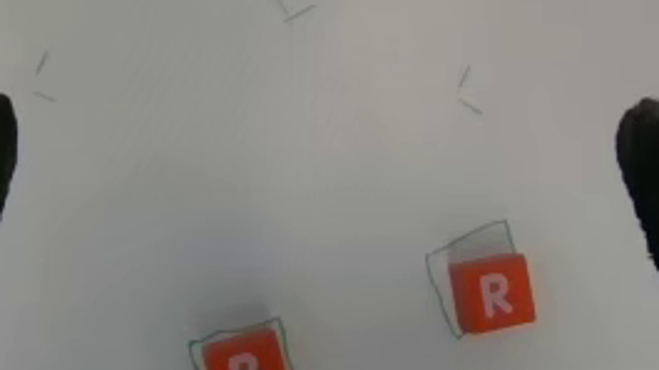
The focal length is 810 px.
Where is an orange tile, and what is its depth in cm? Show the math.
Location: (493, 291)
Edge pixels: (456, 300), (530, 287)
Size in pixels = sqrt((530 - 456)^2 + (300 - 287)^2) = 75 px
Real size: about 3.2 cm
Distance = focal length * real size / size in pixels = 810 * 3.2 / 75 = 34.6 cm
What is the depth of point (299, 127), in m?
0.346
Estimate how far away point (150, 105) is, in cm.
33.5
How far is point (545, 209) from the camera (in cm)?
36.4
